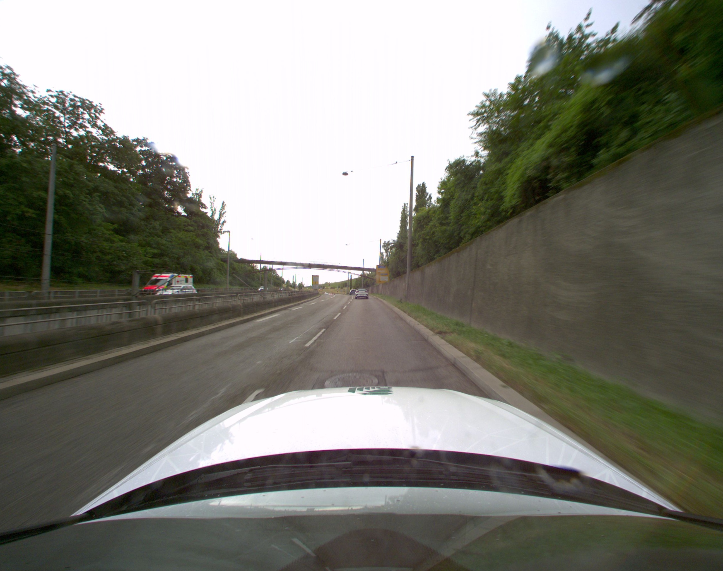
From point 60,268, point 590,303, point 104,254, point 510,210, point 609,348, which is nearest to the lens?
point 609,348

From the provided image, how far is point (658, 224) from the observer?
3138mm

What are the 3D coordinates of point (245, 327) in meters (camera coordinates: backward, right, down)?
(-10.28, -4.59, 1.62)

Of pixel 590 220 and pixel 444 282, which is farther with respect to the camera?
pixel 444 282

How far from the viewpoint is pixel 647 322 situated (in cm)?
314

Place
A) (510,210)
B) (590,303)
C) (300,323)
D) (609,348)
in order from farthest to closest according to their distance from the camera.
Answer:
(300,323) → (510,210) → (590,303) → (609,348)

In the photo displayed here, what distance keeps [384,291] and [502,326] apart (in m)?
37.1

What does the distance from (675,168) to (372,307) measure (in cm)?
1719

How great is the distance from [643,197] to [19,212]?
3256 cm

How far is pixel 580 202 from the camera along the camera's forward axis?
174 inches

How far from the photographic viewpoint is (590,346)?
3.87 meters

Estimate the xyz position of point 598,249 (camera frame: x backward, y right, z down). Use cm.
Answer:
(-394, 338, -50)

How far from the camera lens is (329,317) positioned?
13719 mm

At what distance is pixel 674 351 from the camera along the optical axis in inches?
111

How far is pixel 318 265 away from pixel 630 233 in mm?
66810

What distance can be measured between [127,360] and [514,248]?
29.1ft

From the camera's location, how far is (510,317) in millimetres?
6110

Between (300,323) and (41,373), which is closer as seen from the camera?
(41,373)

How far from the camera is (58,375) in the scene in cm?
446

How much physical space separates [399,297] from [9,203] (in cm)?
3006

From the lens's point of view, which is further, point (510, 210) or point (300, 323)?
point (300, 323)

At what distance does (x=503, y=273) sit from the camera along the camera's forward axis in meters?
6.66

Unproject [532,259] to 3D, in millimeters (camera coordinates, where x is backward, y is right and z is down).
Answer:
(-5539, 3403, -501)
